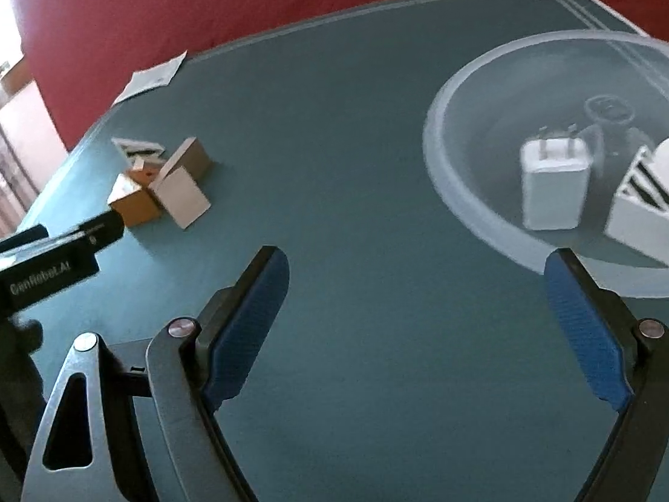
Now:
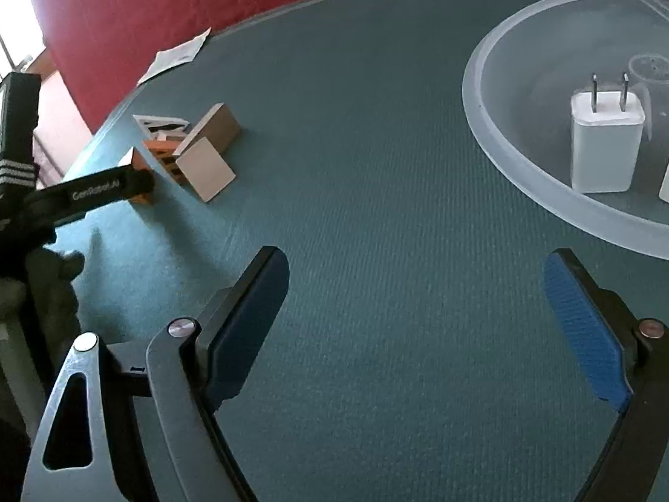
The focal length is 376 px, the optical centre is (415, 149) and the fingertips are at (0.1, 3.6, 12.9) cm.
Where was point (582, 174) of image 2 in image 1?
[531, 214]
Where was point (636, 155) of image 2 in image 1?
[583, 196]
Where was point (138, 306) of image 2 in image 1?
[117, 328]
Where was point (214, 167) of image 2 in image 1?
[190, 195]
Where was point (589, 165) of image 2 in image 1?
[538, 206]
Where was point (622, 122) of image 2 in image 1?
[568, 168]
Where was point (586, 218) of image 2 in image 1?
[530, 260]
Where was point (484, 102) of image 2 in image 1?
[443, 143]
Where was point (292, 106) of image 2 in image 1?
[262, 140]
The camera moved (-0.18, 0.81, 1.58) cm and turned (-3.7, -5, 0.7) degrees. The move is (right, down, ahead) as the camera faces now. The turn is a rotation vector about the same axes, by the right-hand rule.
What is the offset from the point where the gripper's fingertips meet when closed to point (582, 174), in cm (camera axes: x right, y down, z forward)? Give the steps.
Match in image 1: (531, 214)
Lens distortion: too large to triangulate
Depth ≈ 15.3 cm
Right of the camera ≈ 7.3 cm
Down from the camera ≈ 1.1 cm
Offset = (right, down, depth) − fingertips = (7.3, 1.1, 15.3) − (0.1, 3.6, 12.9) = (7.2, -2.5, 2.4) cm
Is that point where the fingertips would close? no
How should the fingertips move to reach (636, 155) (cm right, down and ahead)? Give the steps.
Match in image 1: (583, 196)
Lens distortion: too large to triangulate
Depth ≈ 13.9 cm
Right of the camera ≈ 9.3 cm
Down from the camera ≈ 0.3 cm
Offset = (right, down, depth) − fingertips = (9.3, 0.3, 13.9) − (0.1, 3.6, 12.9) = (9.2, -3.3, 1.0) cm
Is that point where the fingertips would close? no
